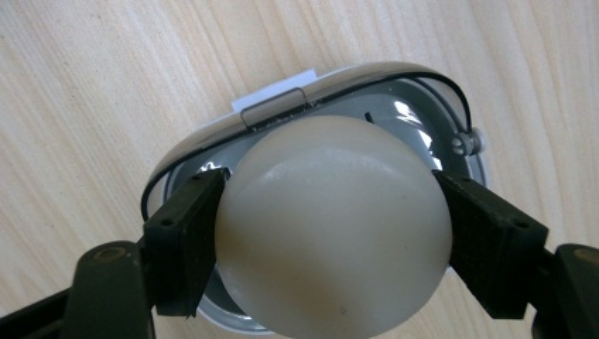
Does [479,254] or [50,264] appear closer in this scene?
[479,254]

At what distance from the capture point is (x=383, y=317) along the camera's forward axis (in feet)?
0.267

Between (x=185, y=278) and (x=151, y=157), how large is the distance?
0.111 m

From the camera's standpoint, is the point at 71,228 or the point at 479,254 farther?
the point at 71,228

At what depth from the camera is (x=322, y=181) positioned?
0.073 metres

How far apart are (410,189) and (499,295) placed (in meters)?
0.031

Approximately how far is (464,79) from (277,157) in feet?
0.417

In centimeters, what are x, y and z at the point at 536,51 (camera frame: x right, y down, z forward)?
(11.9, -5.9, 15.2)

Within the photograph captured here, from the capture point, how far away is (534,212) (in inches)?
6.91

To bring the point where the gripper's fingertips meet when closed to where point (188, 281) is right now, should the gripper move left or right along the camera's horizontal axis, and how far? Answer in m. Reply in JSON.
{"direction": "left", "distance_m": 0.034}

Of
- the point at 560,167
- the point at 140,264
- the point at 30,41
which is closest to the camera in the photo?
the point at 140,264

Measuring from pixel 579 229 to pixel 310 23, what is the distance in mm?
194

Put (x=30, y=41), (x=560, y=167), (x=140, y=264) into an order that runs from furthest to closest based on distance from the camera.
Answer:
(x=560, y=167) → (x=30, y=41) → (x=140, y=264)

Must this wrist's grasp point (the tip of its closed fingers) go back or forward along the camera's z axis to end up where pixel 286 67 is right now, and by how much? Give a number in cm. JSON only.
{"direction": "forward", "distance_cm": 3.9}

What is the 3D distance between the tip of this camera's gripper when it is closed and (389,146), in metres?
0.039

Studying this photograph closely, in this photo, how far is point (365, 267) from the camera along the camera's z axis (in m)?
0.078

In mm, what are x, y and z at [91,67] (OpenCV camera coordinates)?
(-102, -50, 149)

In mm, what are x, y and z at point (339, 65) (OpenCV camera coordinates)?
(20, -51, 152)

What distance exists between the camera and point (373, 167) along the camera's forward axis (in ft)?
0.239

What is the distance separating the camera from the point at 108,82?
151 mm

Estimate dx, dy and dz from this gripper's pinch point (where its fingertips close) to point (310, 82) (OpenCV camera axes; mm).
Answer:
(-3, -49, 38)

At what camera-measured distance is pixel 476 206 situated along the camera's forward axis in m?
0.075

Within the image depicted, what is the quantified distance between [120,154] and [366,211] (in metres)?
0.141

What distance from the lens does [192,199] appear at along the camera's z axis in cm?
7.8

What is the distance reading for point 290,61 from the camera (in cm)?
15.1

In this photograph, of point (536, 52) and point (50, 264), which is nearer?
point (536, 52)

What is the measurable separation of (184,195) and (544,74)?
0.181 meters
